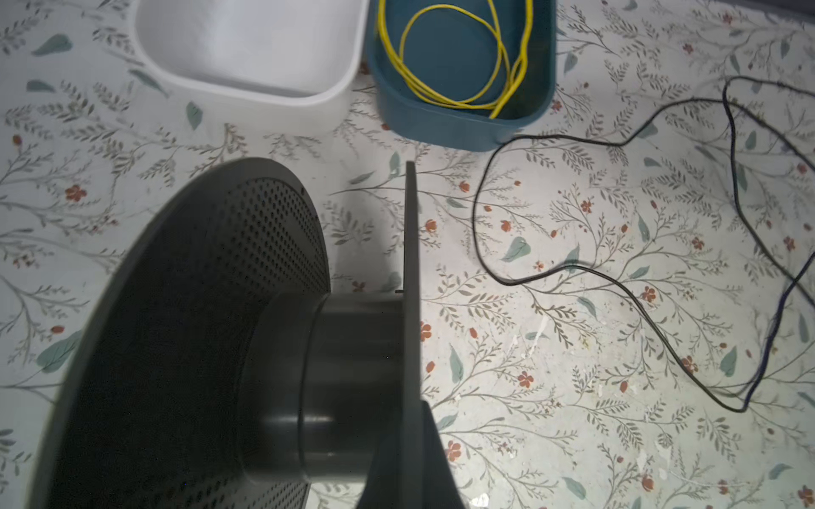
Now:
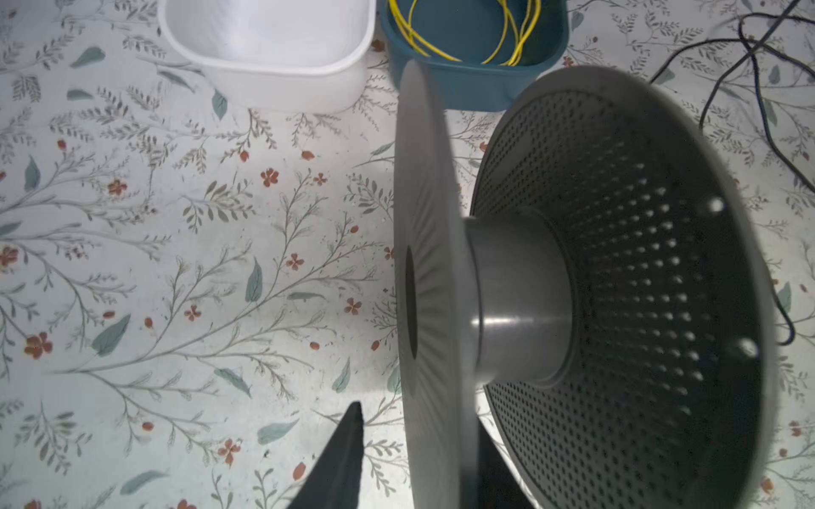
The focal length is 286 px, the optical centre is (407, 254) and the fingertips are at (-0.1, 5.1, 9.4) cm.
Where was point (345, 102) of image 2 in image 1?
[327, 127]
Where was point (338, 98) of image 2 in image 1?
[320, 123]
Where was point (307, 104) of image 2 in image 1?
[287, 127]
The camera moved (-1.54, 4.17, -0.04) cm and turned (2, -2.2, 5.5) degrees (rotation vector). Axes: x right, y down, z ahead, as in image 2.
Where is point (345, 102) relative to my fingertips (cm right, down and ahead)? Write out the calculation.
Match in image 1: (327, 127)
Lens distortion: small
With the camera's turn undone = (327, 127) rotated by (-2, 2.2, -5.5) degrees = (329, 147)
Disparity in y = 147 − 102 = 45 px
Pixels from centre = 147 − 254 = -107 px
Depth = (focal length × move down − pixels from centre × move ahead) ÷ disparity = (286 × 4.17 − (-107) × (-0.04)) ÷ 45 = (1192.62 − 4.28) ÷ 45 = 1188.34 ÷ 45 = 26.4 cm
Right of the camera ≈ -5.7 cm
Down from the camera ≈ -13.1 cm
Offset = (right, down, depth) − fingertips = (-5.7, -13.1, 26.4) − (-0.1, 5.1, 9.4) = (-5.6, -18.2, 17.0) cm
Would the fingertips close on that exact spot? no
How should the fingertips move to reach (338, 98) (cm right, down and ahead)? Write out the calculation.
Match in image 1: (320, 123)
Lens distortion: small
With the camera's turn undone = (320, 123) rotated by (-2, 2.2, -5.5) degrees = (322, 144)
Disparity in y = 144 − 98 = 46 px
Pixels from centre = 144 − 254 = -110 px
Depth = (focal length × move down − pixels from centre × move ahead) ÷ disparity = (286 × 4.17 − (-110) × (-0.04)) ÷ 46 = (1192.62 − 4.4) ÷ 46 = 1188.22 ÷ 46 = 25.8 cm
Right of the camera ≈ -6.3 cm
Down from the camera ≈ -13.2 cm
Offset = (right, down, depth) − fingertips = (-6.3, -13.2, 25.8) − (-0.1, 5.1, 9.4) = (-6.2, -18.3, 16.4) cm
Would the fingertips close on that exact spot? no
